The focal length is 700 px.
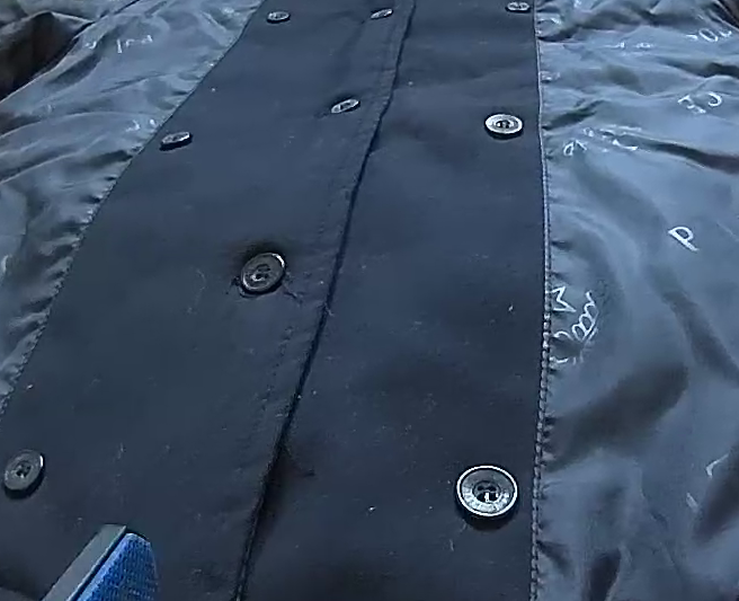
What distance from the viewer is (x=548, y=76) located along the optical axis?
0.296 m

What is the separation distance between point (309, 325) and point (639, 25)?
0.257 metres

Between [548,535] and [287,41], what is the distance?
1.046 ft

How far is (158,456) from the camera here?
0.174 metres

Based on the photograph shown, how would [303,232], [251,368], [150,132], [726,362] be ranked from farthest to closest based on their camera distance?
[150,132] > [303,232] > [251,368] > [726,362]

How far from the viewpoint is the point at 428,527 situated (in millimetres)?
149

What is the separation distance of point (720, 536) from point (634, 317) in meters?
0.065

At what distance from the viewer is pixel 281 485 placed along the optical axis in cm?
16.2

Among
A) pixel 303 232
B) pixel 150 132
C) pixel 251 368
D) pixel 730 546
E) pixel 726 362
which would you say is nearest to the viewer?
pixel 730 546

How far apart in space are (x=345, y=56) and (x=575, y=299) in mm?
218

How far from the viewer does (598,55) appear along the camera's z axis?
30.2 cm

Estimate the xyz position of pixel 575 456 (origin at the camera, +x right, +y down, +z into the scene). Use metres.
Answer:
(0.048, 0.036, 0.155)

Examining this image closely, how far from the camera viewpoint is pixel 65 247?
0.811 ft

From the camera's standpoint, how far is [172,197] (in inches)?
10.18

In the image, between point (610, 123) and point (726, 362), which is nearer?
point (726, 362)

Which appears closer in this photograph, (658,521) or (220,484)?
(658,521)

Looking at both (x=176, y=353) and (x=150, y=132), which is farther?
(x=150, y=132)

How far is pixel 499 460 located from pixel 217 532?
0.069 metres

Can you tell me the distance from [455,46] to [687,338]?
0.224m

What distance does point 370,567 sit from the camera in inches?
5.69

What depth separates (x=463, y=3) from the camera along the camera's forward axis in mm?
388

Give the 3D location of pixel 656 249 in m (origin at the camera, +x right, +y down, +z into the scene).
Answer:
(0.084, -0.016, 0.191)

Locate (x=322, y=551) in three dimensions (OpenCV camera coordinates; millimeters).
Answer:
(-11, 56, 149)
